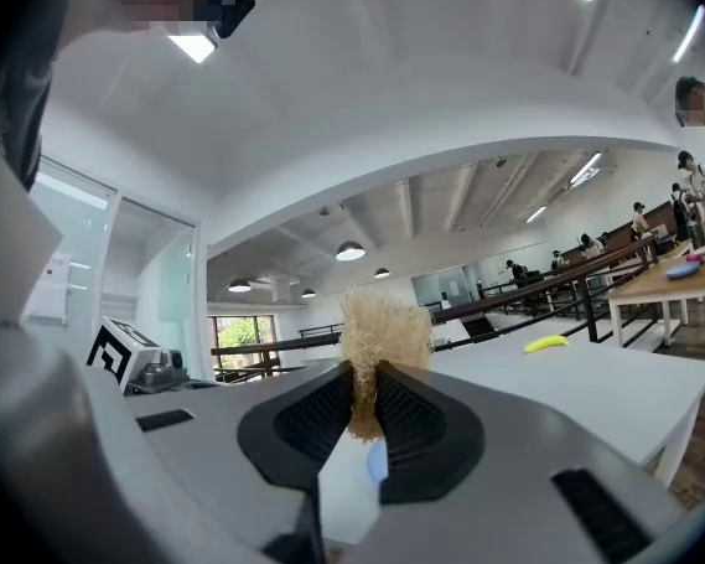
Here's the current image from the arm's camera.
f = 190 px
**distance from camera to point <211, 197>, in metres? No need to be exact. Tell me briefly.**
That's 2.1 m.

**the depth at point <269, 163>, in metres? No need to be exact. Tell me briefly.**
The camera is 1.9 m from point <269, 163>.

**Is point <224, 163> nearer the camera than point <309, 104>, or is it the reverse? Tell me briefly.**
Point <309, 104> is nearer.

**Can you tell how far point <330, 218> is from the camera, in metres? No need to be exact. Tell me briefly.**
It's about 4.6 m away.

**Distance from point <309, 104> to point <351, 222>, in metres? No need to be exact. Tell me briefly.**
I'd say 3.2 m.

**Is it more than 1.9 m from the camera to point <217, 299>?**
Yep

